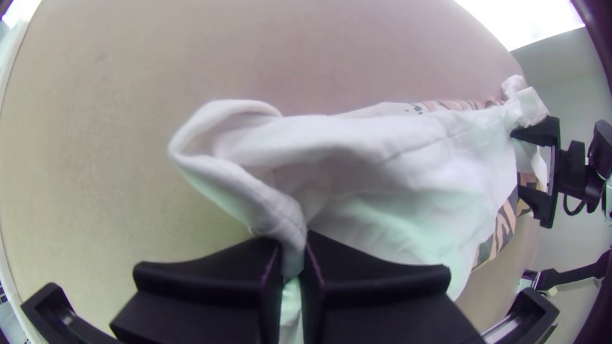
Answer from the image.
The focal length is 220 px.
Query: Tell me if the surface at column 166, row 46 is nearer to the camera than 200 millimetres. True or false?
Result: True.
Query: Tell me if the surface at column 414, row 64 is nearer to the camera than 100 millimetres. True or false?
Result: False.
Query: Tell me if the surface at column 352, row 8 is nearer to the camera than 260 millimetres. True or false?
Result: True.
Query: Tell me if the surface at column 342, row 39 is nearer to the camera than 56 millimetres. True or false?
Result: False.
Query: Tell me if the surface at column 185, row 99 is nearer to the camera than 50 millimetres. True or false?
Result: False.
